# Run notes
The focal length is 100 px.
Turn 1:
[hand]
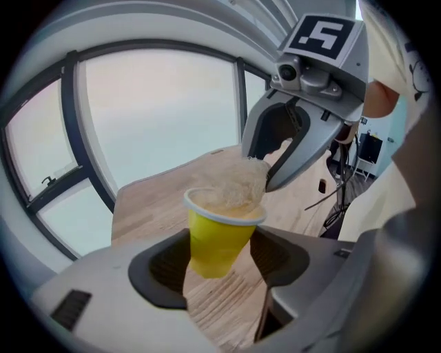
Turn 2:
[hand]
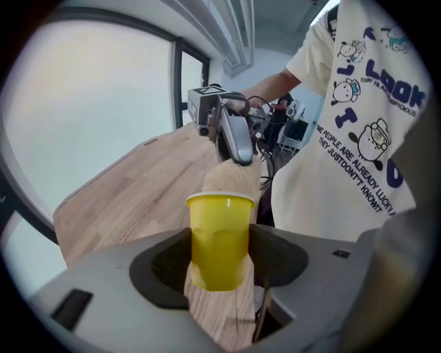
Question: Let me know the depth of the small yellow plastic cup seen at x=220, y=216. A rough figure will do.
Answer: 4 inches from the camera.

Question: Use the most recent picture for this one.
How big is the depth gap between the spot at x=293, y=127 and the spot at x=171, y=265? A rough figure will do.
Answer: It's 94 inches farther away.

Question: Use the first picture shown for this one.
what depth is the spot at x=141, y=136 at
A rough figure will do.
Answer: 27 inches from the camera.

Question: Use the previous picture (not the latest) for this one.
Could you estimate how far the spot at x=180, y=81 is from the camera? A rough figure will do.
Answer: 28 inches, roughly.

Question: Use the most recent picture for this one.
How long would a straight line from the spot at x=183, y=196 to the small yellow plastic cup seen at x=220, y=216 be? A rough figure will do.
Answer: Roughly 10 inches.

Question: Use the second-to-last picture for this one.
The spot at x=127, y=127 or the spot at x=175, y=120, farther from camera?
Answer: Looks like the spot at x=175, y=120.

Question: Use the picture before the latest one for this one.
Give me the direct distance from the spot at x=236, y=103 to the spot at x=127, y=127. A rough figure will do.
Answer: 49 inches or so.

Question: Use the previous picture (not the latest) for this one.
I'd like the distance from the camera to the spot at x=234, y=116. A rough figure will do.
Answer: It's roughly 49 inches from the lens.

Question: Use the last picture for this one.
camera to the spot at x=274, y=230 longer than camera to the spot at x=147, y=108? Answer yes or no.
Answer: No.

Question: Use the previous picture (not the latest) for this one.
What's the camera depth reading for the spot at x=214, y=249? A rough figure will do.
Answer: 3 inches from the camera.

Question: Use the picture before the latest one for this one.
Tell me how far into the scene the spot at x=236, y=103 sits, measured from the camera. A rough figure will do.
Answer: It's 47 inches away.

